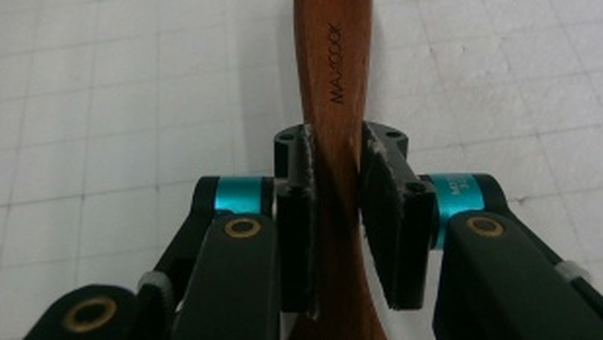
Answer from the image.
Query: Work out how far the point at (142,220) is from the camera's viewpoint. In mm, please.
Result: 127
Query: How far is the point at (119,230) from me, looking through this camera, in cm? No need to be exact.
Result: 13
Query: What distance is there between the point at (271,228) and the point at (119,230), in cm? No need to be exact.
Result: 8
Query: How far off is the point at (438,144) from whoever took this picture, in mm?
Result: 132
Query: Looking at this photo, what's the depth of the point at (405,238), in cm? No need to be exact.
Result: 7
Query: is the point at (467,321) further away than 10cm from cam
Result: no
